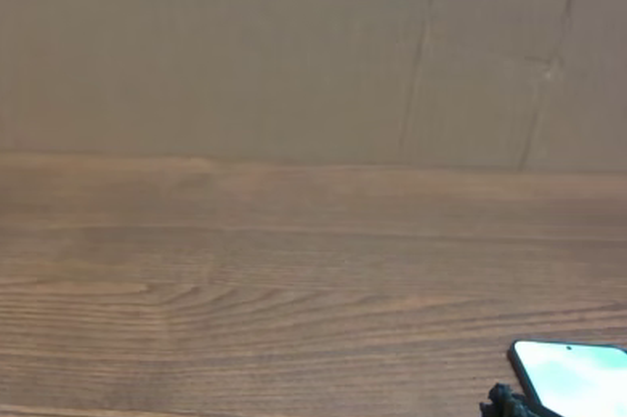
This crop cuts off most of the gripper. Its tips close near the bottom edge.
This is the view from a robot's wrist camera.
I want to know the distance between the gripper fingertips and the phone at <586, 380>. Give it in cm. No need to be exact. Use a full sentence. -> From the fingertips, the distance to the phone at <586, 380> comes to 31 cm.
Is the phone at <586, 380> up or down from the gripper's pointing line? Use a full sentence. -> For pointing at the phone at <586, 380>, the required vertical shift in the end effector's frame is down.
